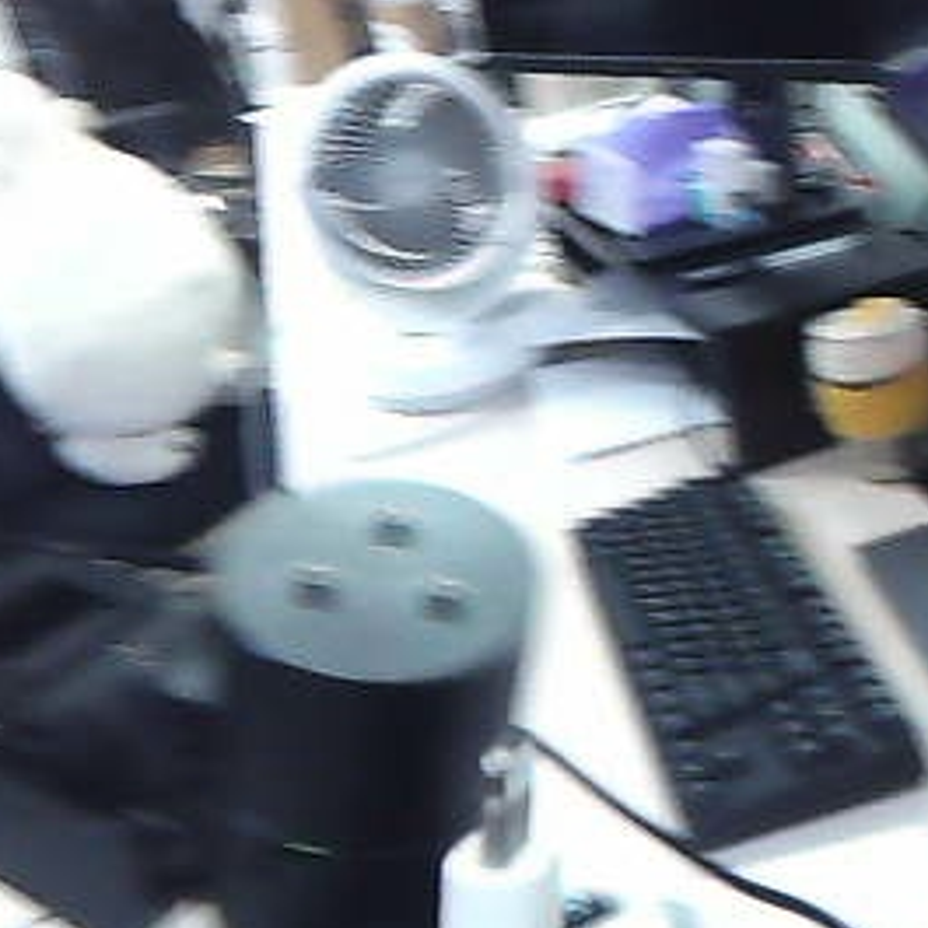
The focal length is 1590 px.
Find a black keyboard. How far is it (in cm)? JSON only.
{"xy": [775, 723], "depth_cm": 86.9}
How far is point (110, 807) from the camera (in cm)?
33.9
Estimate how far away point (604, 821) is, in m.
0.868
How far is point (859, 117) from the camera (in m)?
1.410
